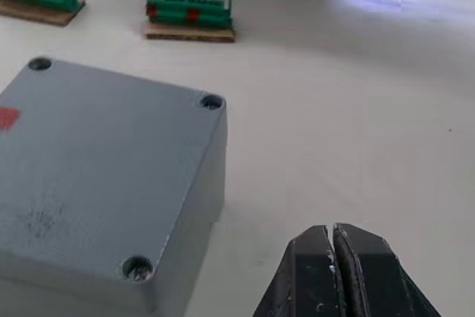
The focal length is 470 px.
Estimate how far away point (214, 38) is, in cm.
27.3
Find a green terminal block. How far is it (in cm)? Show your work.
Position in the image: (164, 8)
Endpoints: (146, 7), (230, 14)
Size in the image = √((230 - 146)² + (14 - 7)²) = 84 px
True size ≈ 4.7 cm
Depth = focal length × true size / size in the image = 470 × 4.7 / 84 = 26.3 cm
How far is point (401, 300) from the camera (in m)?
0.07
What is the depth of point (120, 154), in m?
0.14
